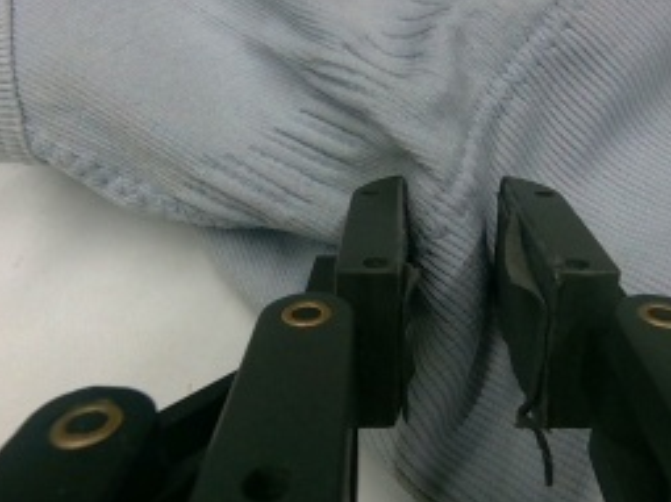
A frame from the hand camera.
range to the spot at pixel (209, 224): 10.9 cm
the spot at pixel (169, 90) z distance from camera: 10.5 cm
the spot at pixel (435, 269) vs the spot at pixel (3, 377) closest: The spot at pixel (435, 269)
